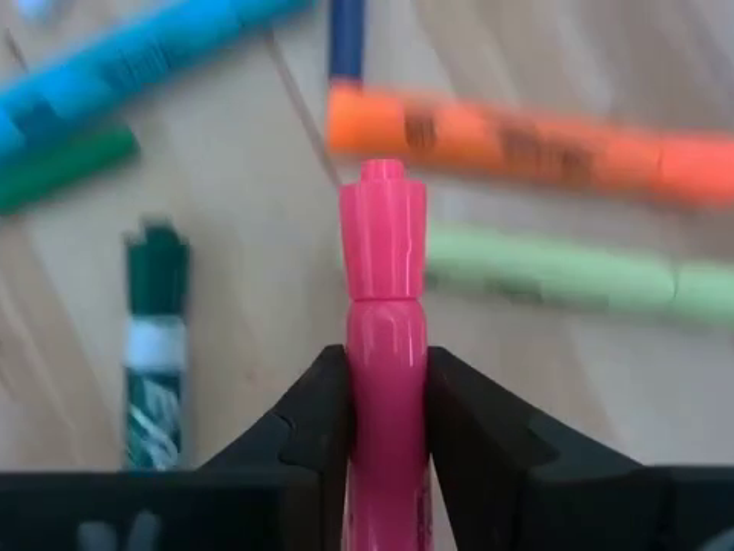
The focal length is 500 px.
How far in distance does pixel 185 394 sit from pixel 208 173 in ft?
0.221

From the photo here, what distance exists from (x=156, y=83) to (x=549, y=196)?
0.406ft

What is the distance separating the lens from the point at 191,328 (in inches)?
5.85

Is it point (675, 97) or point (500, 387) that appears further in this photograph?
point (675, 97)

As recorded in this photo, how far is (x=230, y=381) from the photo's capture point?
0.487 ft

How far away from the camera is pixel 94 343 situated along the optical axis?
5.80 inches

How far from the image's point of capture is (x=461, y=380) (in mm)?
88

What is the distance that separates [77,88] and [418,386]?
0.125 m

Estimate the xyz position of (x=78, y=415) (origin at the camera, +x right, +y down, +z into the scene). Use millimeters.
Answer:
(-89, 43, 146)

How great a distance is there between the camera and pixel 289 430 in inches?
2.66

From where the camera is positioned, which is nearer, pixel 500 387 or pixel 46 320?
pixel 500 387

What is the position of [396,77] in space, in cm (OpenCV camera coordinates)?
(0.9, -6.2, 15.5)

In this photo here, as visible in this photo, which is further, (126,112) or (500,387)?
(126,112)

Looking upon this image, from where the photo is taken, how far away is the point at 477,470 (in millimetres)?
74

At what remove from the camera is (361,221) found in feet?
0.321

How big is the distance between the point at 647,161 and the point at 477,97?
5.1 centimetres

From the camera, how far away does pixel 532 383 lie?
152mm
